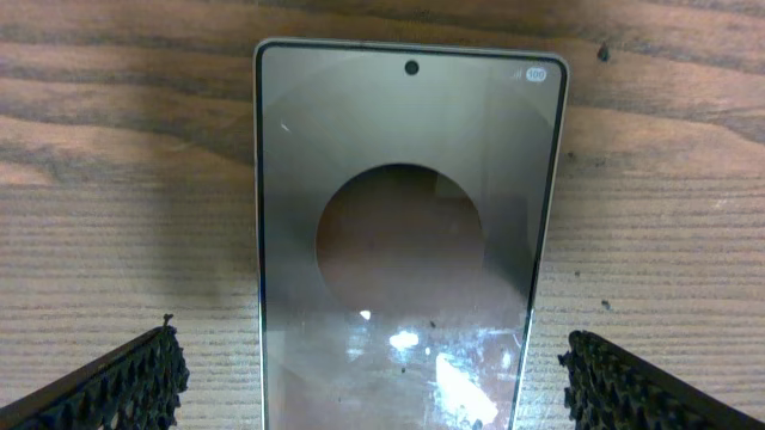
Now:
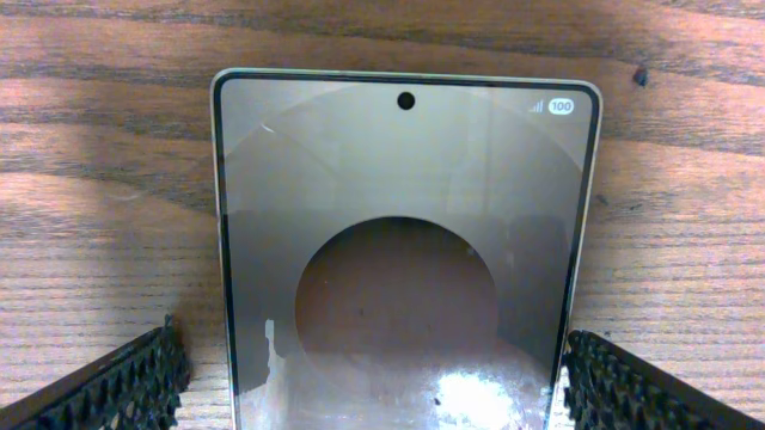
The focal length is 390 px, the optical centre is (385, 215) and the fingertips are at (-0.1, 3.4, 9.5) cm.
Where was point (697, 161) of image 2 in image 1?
[650, 126]
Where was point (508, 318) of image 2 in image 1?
[494, 256]
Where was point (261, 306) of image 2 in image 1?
[287, 244]
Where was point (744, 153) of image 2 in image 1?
[689, 120]
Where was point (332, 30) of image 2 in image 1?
[351, 10]
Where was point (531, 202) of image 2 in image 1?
[511, 155]
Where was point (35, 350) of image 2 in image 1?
[91, 280]
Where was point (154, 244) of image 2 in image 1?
[197, 188]
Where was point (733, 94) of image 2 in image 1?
[679, 71]
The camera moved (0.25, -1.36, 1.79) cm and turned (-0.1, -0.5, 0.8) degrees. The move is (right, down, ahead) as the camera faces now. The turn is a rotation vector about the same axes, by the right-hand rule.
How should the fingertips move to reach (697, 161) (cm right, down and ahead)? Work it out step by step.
Match in image 1: (650, 126)
Lens distortion: small
With the camera's turn undone = (650, 126) rotated by (0.1, 0.5, -0.8) degrees = (654, 121)
Parallax in x = 654 - 697 = -43 px
Pixels from centre = 654 - 385 = 269 px
Depth = (focal length * move right - pixels from centre * move ahead) / parallax = (390 * 0.25 - 269 * 1.79) / (-43) = (97.5 - 481.51) / (-43) = -384.01 / (-43) = 8.9 cm
Right of the camera = (x - centre x) * depth / focal length = (697 - 385) * 8.9 / 390 = 7.1 cm
Down from the camera = (y - centre y) * depth / focal length = (161 - 215) * 8.9 / 390 = -1.2 cm
Offset = (right, down, depth) - fingertips = (7.1, -1.2, 8.9) - (-0.1, 3.4, 9.5) = (7.2, -4.6, -0.6) cm
Between the fingers? no
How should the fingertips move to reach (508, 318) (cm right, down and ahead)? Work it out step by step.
Match in image 1: (494, 256)
Lens distortion: small
With the camera's turn undone = (494, 256) rotated by (0.1, 0.5, -0.8) degrees = (498, 254)
Parallax in y = 254 - 318 = -64 px
Pixels from centre = 254 - 215 = 39 px
Depth = (focal length * move down - pixels from centre * move ahead) / parallax = (390 * (-1.36) - 39 * 1.79) / (-64) = (-530.4 - 69.81) / (-64) = -600.21 / (-64) = 9.4 cm
Right of the camera = (x - centre x) * depth / focal length = (508 - 385) * 9.4 / 390 = 3.0 cm
Down from the camera = (y - centre y) * depth / focal length = (318 - 215) * 9.4 / 390 = 2.5 cm
Offset = (right, down, depth) - fingertips = (3.0, 2.5, 9.4) - (-0.1, 3.4, 9.5) = (3.1, -0.9, -0.1) cm
Between the fingers? maybe
